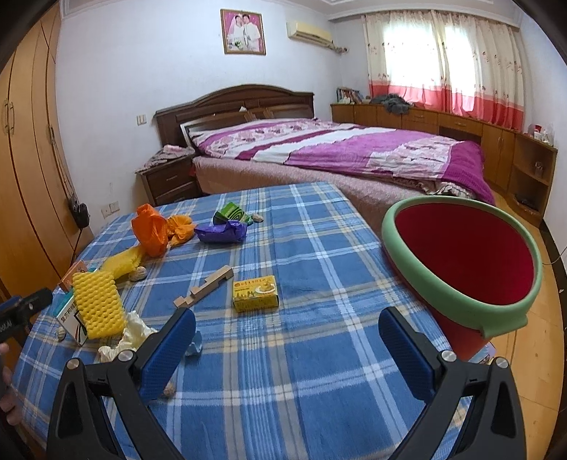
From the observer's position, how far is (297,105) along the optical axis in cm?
257.7

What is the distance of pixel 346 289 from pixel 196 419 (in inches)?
6.99

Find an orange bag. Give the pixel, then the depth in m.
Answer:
[152, 230], 0.268 m

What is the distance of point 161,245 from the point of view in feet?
0.906

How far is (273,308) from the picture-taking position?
19.8cm

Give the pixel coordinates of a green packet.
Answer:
(233, 212)

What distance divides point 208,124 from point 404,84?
2.777 m

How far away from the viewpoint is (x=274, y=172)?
103.3 cm

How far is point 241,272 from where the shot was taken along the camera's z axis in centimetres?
24.7

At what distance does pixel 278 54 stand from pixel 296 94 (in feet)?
2.061

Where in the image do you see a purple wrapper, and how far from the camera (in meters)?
(221, 233), 0.296 meters

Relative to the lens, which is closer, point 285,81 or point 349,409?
point 349,409

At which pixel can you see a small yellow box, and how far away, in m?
(254, 293), 0.195 m

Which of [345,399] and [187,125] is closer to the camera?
[345,399]

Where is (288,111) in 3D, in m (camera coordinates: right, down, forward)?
(0.059, -1.492, 2.502)

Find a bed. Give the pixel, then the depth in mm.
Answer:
(357, 153), 816 mm

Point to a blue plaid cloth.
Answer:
[285,374]

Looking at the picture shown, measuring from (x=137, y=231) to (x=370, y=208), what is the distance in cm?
66.3

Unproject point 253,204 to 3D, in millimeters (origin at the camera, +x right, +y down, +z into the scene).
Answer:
(-58, -49, 418)

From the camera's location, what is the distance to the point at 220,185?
146.1 cm

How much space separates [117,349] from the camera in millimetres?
120

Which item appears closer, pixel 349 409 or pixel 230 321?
pixel 349 409

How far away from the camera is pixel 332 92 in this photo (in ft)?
10.053
